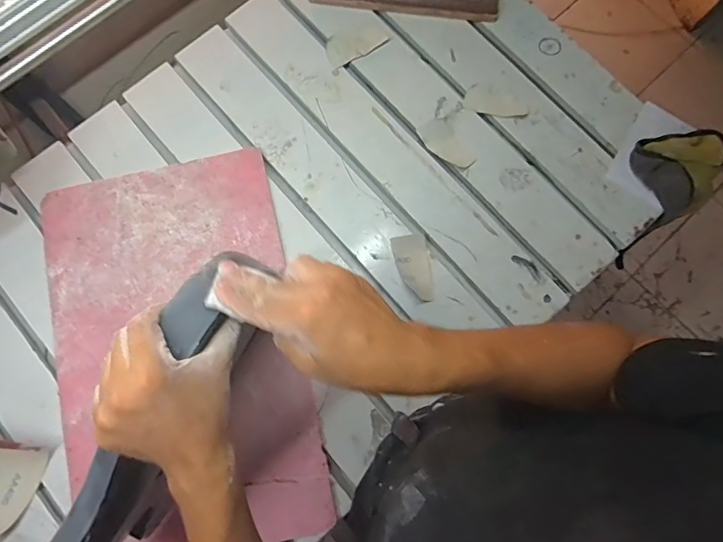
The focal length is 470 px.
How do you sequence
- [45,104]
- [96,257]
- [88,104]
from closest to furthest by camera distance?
1. [96,257]
2. [45,104]
3. [88,104]

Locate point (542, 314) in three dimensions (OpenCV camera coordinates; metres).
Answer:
(0.255, 0.061, 0.670)

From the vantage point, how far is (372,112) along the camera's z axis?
0.725 meters

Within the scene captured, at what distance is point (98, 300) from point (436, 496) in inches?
20.70

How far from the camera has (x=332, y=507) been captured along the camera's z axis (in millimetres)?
606

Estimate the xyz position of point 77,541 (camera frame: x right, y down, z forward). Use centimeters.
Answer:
(-23.3, 22.1, 37.3)

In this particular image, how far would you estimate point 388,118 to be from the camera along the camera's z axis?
72.2 centimetres

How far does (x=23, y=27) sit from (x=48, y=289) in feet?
1.104

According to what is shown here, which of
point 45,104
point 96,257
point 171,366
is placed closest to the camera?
point 171,366

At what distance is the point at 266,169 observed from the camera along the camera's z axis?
0.705 metres

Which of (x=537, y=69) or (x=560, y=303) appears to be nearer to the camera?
(x=560, y=303)

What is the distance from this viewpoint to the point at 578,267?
2.249ft

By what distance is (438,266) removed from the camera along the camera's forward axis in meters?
0.683

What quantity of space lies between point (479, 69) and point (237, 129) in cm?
39.0

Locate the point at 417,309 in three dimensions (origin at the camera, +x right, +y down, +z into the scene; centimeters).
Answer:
(7.9, 5.4, 66.8)

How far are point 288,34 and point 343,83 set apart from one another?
0.403 feet

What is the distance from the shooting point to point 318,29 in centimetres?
74.2

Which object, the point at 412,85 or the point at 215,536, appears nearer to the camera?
the point at 215,536

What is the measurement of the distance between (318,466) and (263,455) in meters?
0.075

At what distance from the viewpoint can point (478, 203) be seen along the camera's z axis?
2.298 ft

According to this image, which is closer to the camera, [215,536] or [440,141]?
[215,536]

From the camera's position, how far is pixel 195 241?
26.23 inches

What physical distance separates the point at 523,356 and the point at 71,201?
65.5 centimetres
